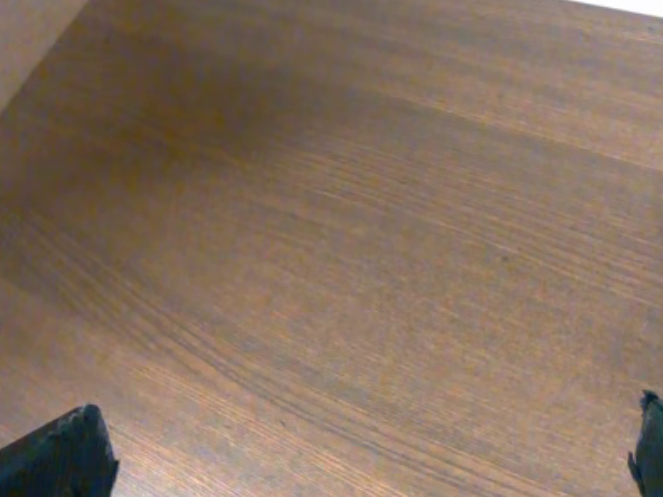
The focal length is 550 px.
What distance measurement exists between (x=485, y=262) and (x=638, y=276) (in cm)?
10.6

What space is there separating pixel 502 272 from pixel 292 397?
175 millimetres

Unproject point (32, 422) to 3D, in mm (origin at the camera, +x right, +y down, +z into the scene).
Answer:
(-227, 133, 437)

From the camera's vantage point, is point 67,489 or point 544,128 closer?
point 67,489

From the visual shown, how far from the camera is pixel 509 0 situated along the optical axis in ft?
1.603

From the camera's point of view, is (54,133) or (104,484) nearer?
(104,484)

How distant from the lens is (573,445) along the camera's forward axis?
333mm

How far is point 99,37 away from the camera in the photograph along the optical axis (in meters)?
0.604

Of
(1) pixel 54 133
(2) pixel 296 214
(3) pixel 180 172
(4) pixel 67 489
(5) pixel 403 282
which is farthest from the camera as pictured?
(1) pixel 54 133

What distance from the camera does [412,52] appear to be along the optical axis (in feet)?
1.615

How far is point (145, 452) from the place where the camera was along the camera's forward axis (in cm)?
40.4

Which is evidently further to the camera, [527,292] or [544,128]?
[544,128]

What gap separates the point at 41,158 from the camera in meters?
0.549

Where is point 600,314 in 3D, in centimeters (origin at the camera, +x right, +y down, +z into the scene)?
(18.5, 4.6, 36.0)

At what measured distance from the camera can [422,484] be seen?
348 millimetres

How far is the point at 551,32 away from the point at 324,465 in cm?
40.2

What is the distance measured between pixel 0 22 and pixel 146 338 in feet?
1.203

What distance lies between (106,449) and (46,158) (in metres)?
0.520

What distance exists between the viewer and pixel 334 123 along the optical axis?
0.481 m

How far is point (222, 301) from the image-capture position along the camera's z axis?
438mm

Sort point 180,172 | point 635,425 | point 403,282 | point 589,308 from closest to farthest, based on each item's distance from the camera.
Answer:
point 635,425
point 589,308
point 403,282
point 180,172

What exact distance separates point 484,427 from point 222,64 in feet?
1.347

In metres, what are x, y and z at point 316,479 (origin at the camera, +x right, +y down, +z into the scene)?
(-0.009, 0.153, 0.366)
